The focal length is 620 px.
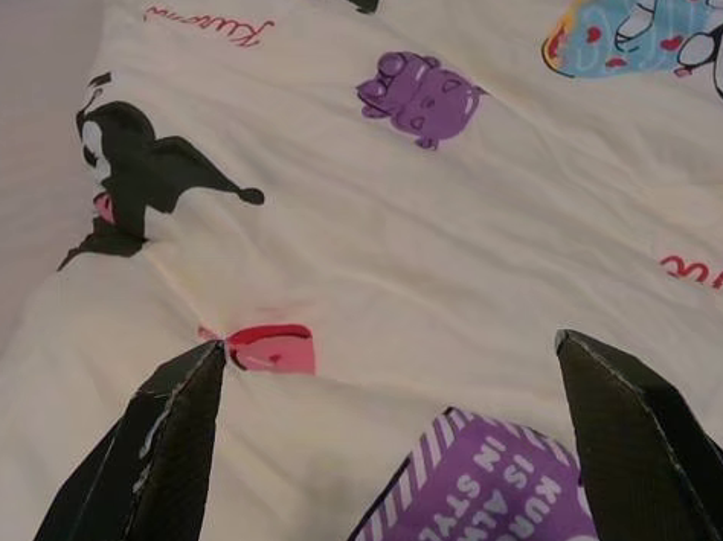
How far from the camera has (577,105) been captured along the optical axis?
0.451 meters

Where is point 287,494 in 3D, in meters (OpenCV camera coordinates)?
(-0.031, 0.095, 0.268)

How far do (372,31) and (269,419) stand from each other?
402 mm

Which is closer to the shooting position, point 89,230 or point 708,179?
point 708,179

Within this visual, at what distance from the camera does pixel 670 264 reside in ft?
1.181

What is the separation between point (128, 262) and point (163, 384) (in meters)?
0.323

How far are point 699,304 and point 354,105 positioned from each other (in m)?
0.283

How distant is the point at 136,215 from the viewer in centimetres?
42.5

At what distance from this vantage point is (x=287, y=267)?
14.79 inches

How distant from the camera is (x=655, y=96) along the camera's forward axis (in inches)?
17.23

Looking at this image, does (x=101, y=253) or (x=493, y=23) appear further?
(x=493, y=23)

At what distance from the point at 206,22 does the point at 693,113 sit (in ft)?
1.409

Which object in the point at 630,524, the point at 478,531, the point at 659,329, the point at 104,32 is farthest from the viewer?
the point at 104,32

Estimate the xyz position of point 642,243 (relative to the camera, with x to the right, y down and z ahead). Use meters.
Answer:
(0.165, -0.016, 0.372)

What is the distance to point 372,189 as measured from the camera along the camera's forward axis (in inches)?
16.10

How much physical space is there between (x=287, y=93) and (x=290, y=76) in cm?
2.9

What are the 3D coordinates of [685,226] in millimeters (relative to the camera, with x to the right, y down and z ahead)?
(191, -26, 374)

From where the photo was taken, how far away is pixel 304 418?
0.281m

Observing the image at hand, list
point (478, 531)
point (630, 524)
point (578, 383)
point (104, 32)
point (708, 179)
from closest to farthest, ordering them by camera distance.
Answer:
point (630, 524), point (578, 383), point (478, 531), point (708, 179), point (104, 32)

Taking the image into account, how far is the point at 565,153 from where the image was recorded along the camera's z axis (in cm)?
42.9

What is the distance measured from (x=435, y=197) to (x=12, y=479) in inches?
10.84

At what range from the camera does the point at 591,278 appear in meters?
0.345

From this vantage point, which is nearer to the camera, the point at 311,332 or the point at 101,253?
the point at 311,332
